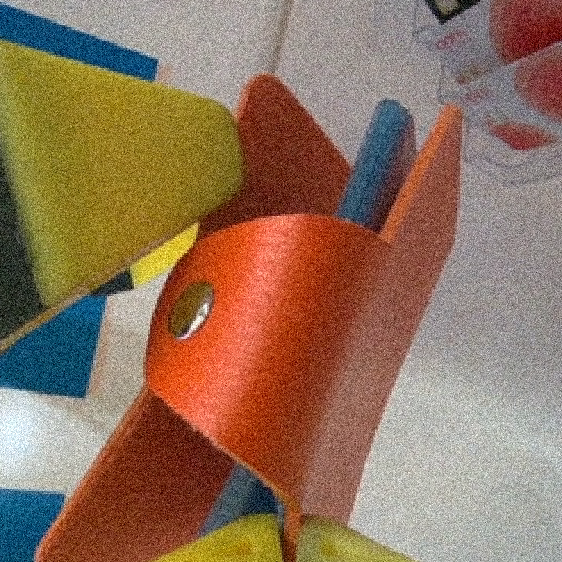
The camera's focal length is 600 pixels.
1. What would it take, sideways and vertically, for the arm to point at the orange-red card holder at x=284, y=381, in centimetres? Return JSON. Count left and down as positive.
{"left_cm": 0.1, "down_cm": -3.1}
